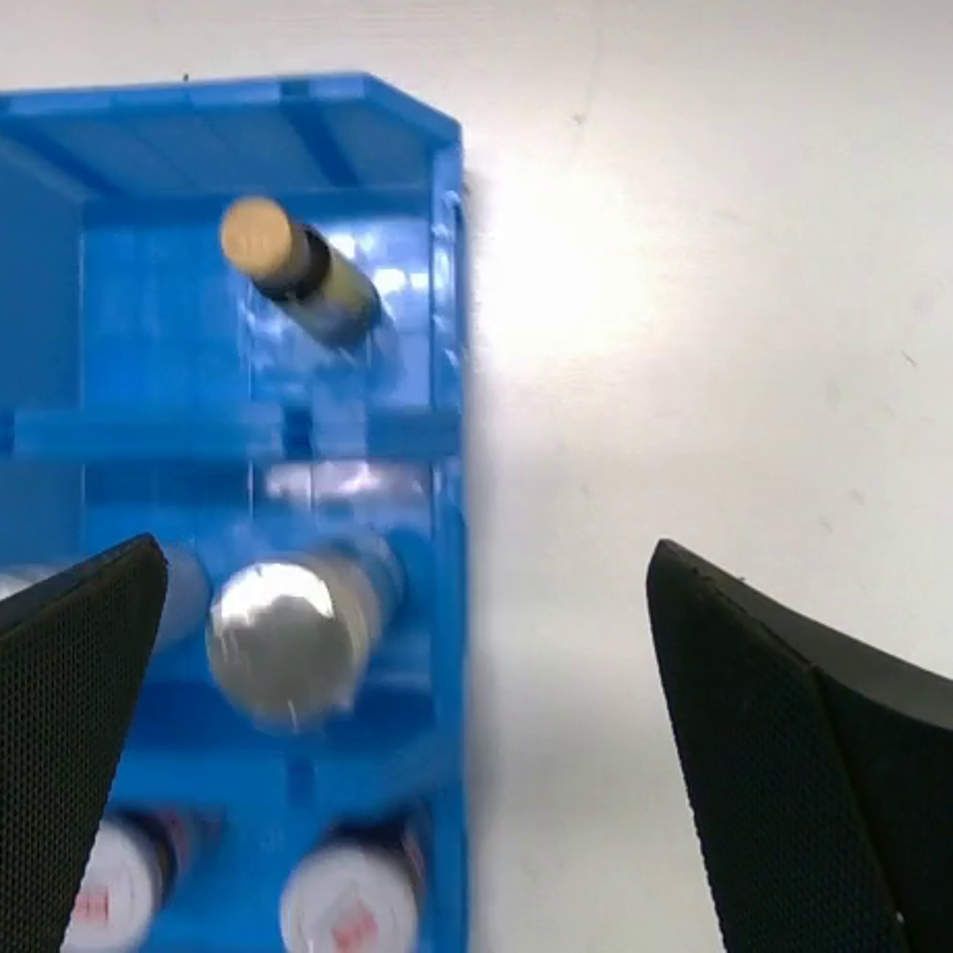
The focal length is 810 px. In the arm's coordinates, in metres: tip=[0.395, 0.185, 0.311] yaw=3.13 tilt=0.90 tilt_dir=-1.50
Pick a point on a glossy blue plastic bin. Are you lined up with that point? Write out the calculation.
Glossy blue plastic bin: pixel (117, 388)
Going straight down, the gripper lands at: (484, 504)
Offset right in the image ≈ -0.210 m
Offset up in the image ≈ 0.066 m
Image right, in the arm's axes = (cos(yaw), sin(yaw)) = (cos(3.13), sin(3.13)) = (-1.000, 0.012)
Image up, in the arm's axes = (-sin(yaw), cos(yaw)) = (-0.012, -1.000)
Move = offset right × image right + offset up × image up = -0.210 × (-1.000, 0.012) + 0.066 × (-0.012, -1.000) = (0.209, -0.069) m
Goal = tip + move = (0.395, 0.185) + (0.209, -0.069) = (0.604, 0.116) m
Length of the move = √(0.209² + (-0.069)²) = 0.220 m
Lined up (within 0.02 m)? 0.220 ≥ 0.02, so no
